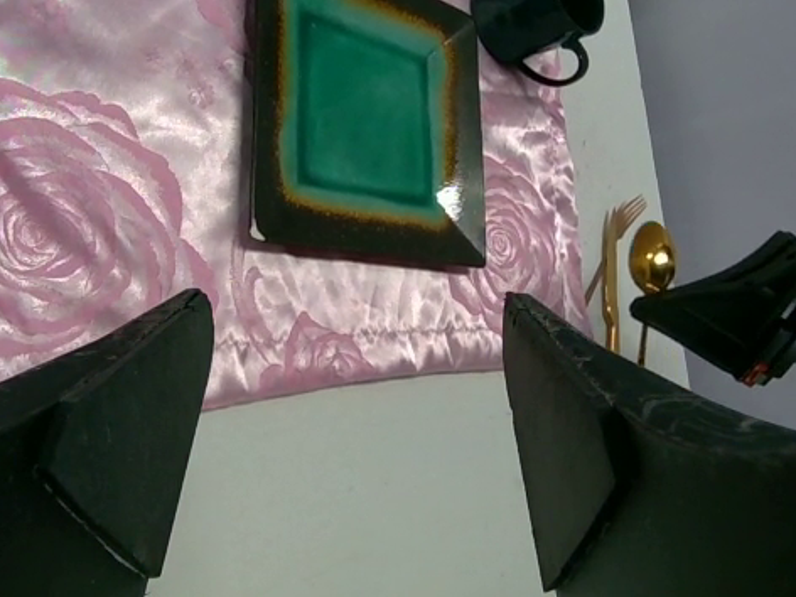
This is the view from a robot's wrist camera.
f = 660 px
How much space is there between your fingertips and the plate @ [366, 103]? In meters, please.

It measures 0.335 m.

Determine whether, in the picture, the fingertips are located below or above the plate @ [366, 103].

The fingertips appear below the plate @ [366, 103] in the picture.

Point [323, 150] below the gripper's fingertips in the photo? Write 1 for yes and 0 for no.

0.

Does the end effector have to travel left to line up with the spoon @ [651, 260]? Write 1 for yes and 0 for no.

0

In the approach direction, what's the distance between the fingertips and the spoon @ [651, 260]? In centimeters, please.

22.1 cm or so.

